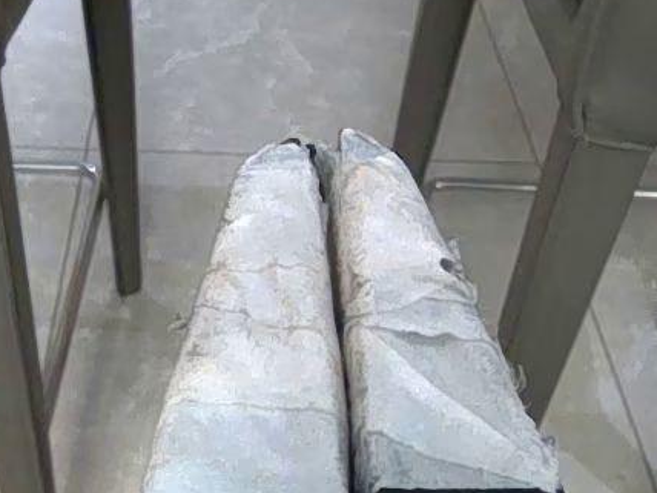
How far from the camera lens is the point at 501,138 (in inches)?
54.74

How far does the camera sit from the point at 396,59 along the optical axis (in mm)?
1507

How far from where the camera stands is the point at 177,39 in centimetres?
148.6

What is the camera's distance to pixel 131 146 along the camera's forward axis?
0.961m

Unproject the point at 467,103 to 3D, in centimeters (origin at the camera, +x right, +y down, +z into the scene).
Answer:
(19.1, -20.3, 144.0)

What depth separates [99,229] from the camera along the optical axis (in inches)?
46.03

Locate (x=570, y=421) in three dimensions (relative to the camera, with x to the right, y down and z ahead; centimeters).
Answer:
(23.8, 17.5, 103.6)

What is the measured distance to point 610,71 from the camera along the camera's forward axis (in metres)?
0.464

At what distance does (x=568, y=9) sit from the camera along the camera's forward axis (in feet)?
1.658

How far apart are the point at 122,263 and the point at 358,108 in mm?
486

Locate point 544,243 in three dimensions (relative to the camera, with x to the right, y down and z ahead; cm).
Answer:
(11.2, -0.2, 54.4)

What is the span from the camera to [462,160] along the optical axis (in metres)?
1.342

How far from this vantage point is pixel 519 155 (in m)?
1.369
